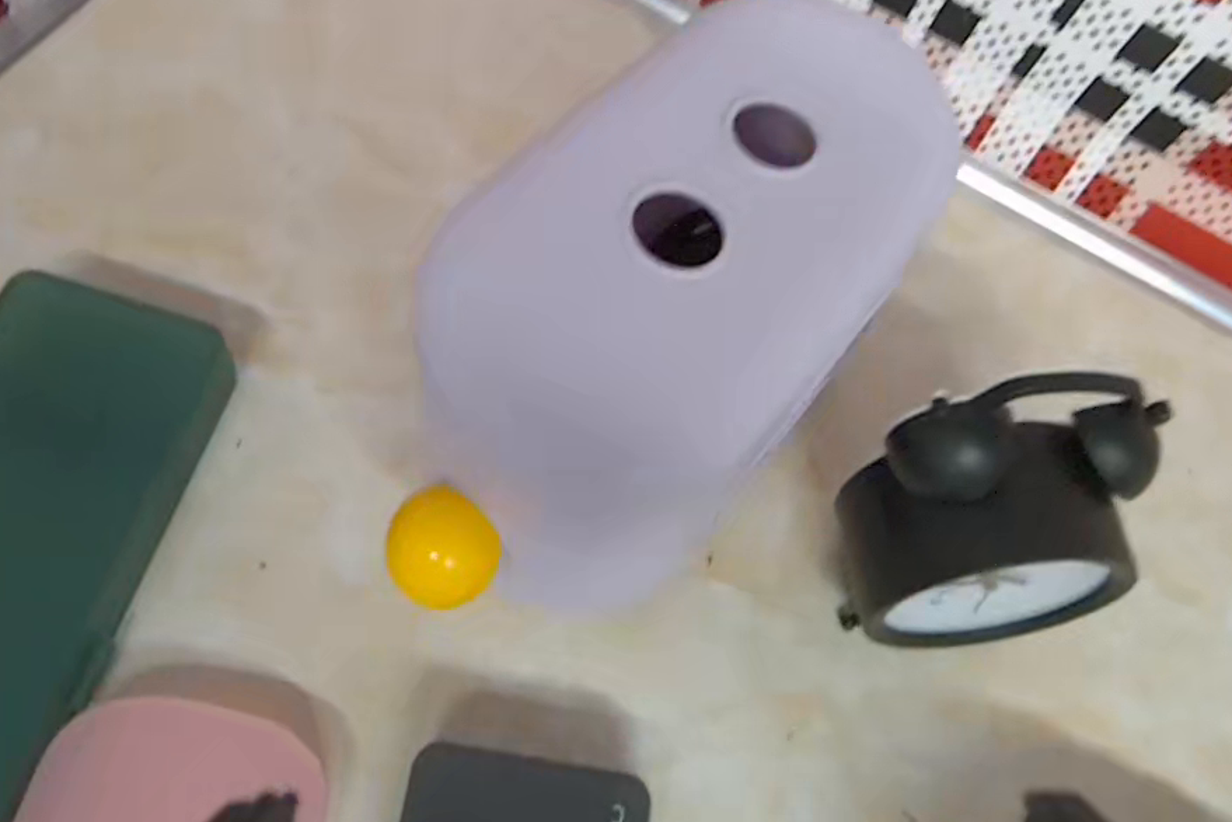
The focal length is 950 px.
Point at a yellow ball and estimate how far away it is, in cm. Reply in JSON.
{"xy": [440, 547], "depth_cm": 24.6}
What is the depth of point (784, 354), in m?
0.245
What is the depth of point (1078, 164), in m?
0.486
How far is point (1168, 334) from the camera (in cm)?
43.7
